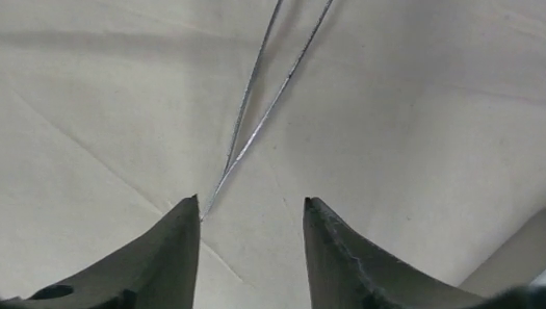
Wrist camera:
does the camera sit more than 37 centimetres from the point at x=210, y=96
No.
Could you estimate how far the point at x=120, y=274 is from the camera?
Somewhere near 8.2 centimetres.
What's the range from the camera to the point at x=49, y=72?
It's 21.1 centimetres away.
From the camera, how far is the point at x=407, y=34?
The camera is 17.4 centimetres from the point at x=407, y=34.
